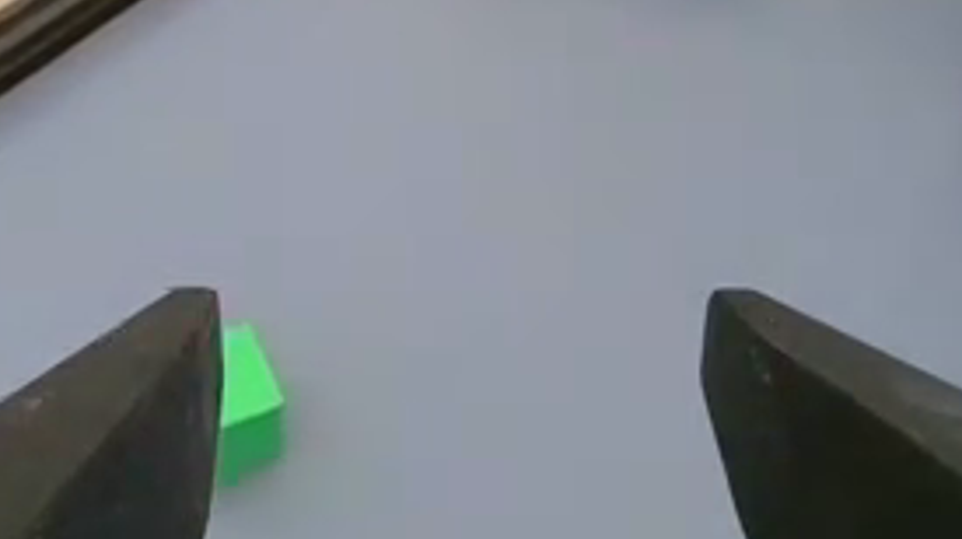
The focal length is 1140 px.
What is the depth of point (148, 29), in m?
0.456
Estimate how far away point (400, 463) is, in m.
0.331
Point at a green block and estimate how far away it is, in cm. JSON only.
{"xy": [253, 404], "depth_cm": 30.5}
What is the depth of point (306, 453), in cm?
33.2
